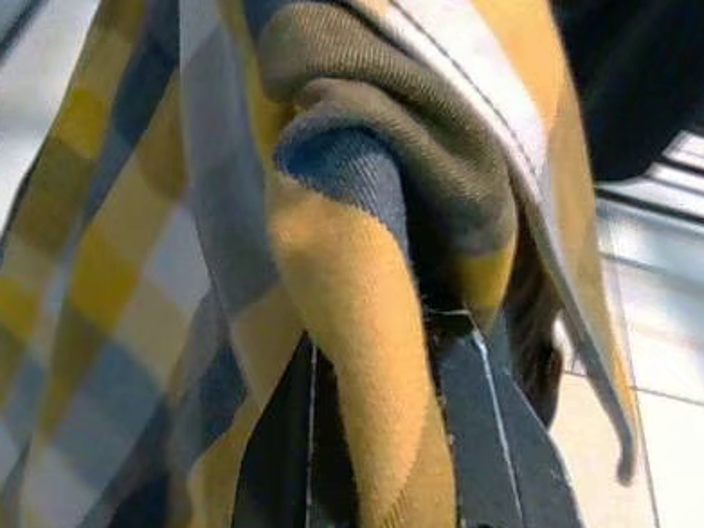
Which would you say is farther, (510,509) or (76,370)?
(76,370)

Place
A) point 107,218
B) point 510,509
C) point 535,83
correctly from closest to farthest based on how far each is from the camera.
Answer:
point 510,509 → point 535,83 → point 107,218

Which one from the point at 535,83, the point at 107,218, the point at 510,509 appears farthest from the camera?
the point at 107,218

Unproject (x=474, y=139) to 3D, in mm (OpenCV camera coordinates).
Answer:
(14, -14, 81)

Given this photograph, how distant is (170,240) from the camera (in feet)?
0.518

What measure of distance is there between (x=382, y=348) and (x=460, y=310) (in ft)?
0.066

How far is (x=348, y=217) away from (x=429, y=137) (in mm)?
16

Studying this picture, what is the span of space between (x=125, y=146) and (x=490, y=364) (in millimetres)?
120

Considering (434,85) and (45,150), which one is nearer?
(434,85)

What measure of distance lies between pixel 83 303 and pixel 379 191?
130 millimetres

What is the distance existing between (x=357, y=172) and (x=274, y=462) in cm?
2.8

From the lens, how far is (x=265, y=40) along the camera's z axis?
87 millimetres

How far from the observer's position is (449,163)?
0.079 metres

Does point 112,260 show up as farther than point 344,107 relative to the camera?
Yes

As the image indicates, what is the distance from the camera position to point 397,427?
0.066m

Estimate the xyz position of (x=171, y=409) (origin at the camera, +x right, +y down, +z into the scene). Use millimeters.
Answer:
(-40, 32, 162)

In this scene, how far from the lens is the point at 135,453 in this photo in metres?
0.173

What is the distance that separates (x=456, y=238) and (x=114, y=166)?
114 mm

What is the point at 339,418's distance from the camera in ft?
0.224

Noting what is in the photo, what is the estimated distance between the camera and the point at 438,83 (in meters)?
0.080

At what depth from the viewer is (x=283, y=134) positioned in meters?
0.077

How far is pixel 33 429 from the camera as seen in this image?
8.15 inches

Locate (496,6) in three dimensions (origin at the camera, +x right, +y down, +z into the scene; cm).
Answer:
(1.9, -3.3, 9.3)
